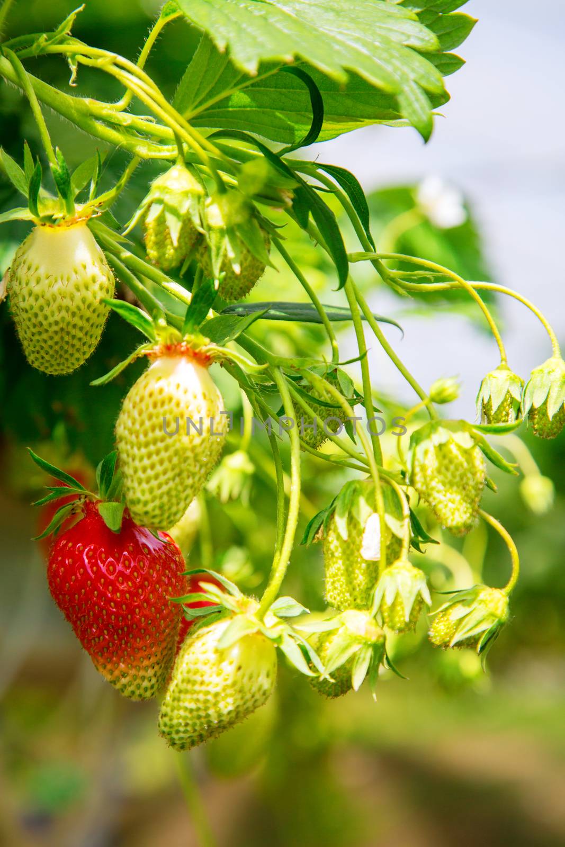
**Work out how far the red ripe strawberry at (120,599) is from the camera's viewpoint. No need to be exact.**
about 31 centimetres

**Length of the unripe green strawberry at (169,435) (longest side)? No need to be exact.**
about 4 centimetres

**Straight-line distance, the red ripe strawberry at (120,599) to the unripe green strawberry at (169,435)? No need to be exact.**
about 7 centimetres

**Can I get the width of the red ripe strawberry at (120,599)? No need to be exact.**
about 3 centimetres

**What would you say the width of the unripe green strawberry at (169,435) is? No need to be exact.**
about 2 centimetres

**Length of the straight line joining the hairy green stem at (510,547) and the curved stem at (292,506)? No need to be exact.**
about 6 centimetres

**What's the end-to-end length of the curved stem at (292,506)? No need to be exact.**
about 5 centimetres

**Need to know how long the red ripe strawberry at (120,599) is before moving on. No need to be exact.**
about 5 centimetres

